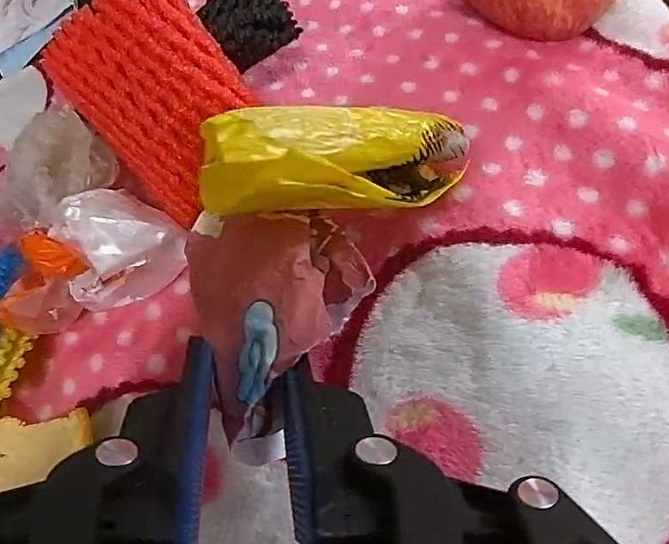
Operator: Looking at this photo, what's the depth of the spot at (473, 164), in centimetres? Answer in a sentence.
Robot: The camera depth at the spot at (473, 164) is 19.0 cm.
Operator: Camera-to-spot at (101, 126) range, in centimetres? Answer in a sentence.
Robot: Seen from the camera, the spot at (101, 126) lies at a depth of 16.9 cm.
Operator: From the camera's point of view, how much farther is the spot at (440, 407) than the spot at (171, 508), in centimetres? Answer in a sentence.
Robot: The extra depth of the spot at (440, 407) over the spot at (171, 508) is 7.8 cm.
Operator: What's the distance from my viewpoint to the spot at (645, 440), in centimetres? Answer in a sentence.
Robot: The depth of the spot at (645, 440) is 12.5 cm.
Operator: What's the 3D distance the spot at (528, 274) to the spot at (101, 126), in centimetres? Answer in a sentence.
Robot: Measured point to point, the spot at (528, 274) and the spot at (101, 126) are 15.2 cm apart.
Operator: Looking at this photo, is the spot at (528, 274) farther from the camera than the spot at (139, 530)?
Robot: Yes
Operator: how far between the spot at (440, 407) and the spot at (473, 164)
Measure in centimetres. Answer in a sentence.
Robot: The 3D distance between the spot at (440, 407) and the spot at (473, 164) comes to 8.9 cm.
